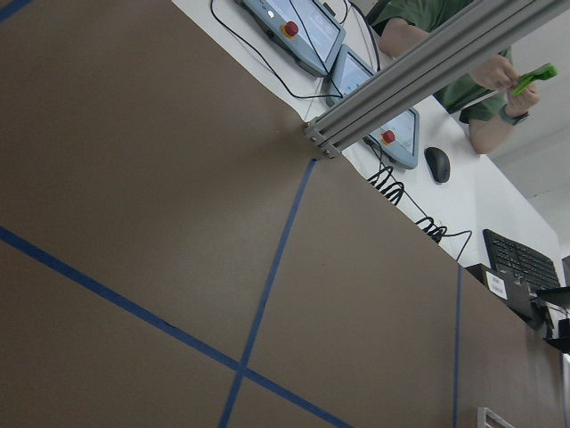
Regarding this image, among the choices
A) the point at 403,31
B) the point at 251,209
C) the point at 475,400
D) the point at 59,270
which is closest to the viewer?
the point at 59,270

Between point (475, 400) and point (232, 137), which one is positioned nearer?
point (232, 137)

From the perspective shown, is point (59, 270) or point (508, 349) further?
point (508, 349)

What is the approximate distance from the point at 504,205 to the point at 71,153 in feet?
4.43

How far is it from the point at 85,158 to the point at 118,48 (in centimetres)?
16.0

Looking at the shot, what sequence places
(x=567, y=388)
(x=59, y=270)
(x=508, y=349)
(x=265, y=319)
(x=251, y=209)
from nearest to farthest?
(x=59, y=270)
(x=265, y=319)
(x=251, y=209)
(x=508, y=349)
(x=567, y=388)

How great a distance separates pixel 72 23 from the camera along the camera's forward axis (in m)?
0.47

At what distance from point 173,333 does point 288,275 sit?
0.17 meters

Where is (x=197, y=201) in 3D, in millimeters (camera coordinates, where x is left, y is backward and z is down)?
(105, -495, -17)

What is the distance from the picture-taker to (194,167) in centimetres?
51.0

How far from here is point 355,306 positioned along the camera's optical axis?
23.83 inches

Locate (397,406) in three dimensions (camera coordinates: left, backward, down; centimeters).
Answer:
(-15.9, -58.6, 26.9)

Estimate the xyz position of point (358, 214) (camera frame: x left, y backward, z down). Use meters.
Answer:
(-0.121, -0.685, -0.003)

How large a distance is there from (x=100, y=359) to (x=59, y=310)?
57 millimetres

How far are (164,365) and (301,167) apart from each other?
350mm

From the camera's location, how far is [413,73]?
53.2cm

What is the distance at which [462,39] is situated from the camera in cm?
48.5

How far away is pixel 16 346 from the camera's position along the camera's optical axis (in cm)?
33.6

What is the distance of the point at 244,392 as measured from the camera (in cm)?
44.8

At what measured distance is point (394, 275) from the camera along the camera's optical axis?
69.0 centimetres

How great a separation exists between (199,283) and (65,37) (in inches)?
12.24

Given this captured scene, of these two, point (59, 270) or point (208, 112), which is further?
point (208, 112)

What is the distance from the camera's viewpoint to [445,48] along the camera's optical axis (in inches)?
19.60
